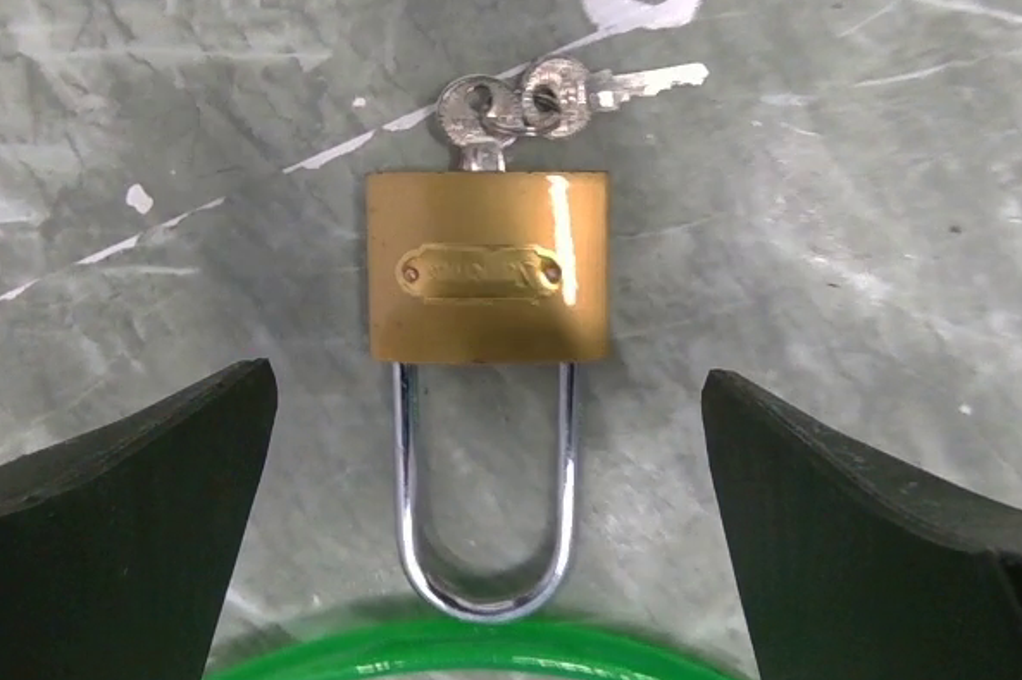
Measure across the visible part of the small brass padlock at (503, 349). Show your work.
Physical span ~ 5.6 cm
Edge pixels: (371, 349), (607, 349)
Span in the image = 607 - 371 = 236 px
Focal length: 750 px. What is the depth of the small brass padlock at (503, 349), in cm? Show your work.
Distance from the camera = focal length * physical span / span in the image = 750 * 5.6 / 236 = 17.8 cm
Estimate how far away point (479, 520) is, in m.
0.196
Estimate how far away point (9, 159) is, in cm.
18.5
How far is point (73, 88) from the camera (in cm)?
18.3
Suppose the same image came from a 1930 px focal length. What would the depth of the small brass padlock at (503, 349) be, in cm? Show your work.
Distance from the camera = focal length * physical span / span in the image = 1930 * 5.6 / 236 = 45.8 cm
